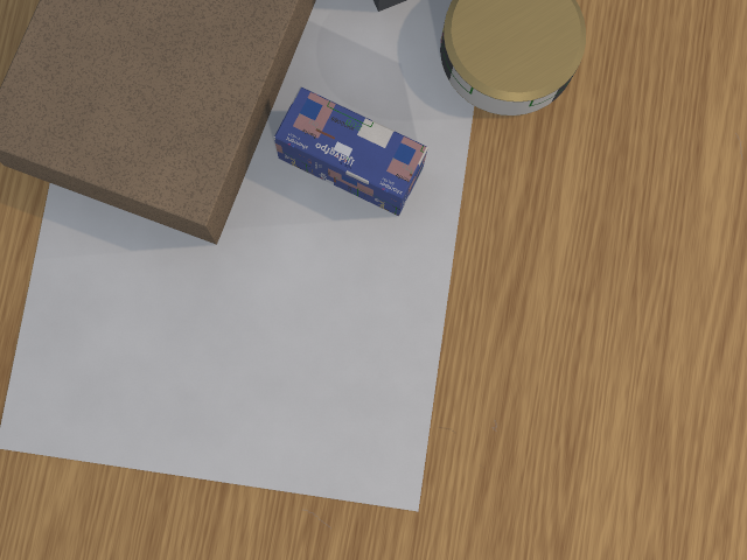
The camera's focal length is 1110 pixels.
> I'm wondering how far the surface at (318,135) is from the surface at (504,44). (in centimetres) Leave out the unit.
12.5
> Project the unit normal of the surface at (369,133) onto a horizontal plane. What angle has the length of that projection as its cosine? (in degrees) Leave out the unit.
90
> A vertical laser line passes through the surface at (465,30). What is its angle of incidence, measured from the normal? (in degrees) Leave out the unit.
0
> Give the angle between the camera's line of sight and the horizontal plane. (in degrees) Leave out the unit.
80
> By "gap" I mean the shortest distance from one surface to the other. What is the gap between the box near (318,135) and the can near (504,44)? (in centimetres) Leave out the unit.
4.9
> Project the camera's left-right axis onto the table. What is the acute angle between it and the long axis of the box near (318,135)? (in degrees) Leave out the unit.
26
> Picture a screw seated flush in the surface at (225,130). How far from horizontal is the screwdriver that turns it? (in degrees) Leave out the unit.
90
